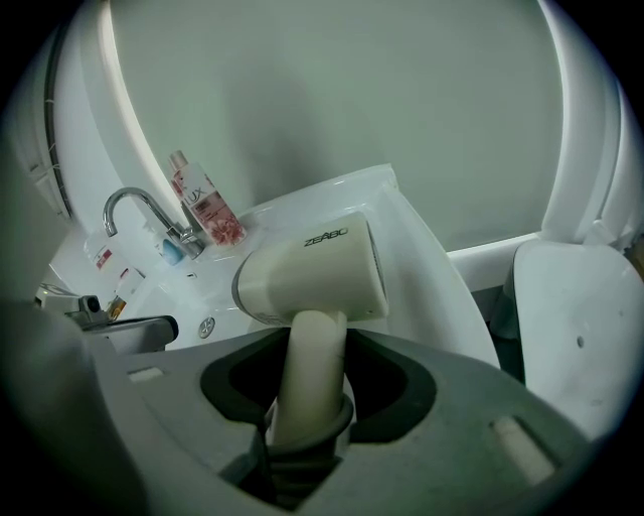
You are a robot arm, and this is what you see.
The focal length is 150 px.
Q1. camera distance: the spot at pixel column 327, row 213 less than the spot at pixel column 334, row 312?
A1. no

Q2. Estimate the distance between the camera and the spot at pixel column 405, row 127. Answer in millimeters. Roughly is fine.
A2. 248

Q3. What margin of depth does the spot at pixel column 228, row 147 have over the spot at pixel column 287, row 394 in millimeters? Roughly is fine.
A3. 263

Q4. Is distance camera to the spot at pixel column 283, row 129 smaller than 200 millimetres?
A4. no

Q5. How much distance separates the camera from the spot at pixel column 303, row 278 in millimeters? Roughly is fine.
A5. 81

